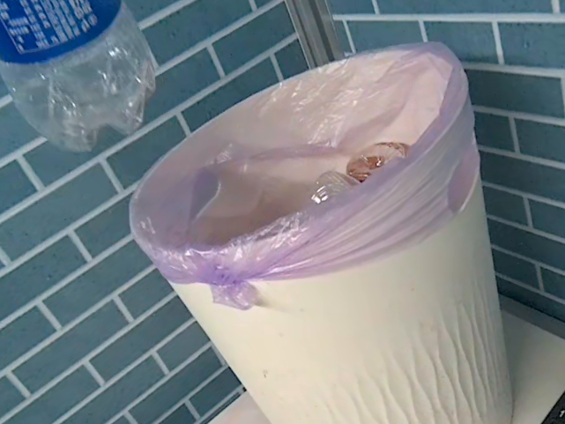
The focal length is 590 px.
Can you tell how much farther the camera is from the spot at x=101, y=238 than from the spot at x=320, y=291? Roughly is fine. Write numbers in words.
twenty-nine centimetres

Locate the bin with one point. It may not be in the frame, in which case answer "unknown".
x=364, y=383

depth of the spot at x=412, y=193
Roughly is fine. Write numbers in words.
thirty-six centimetres

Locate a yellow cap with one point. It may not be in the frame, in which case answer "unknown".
unknown

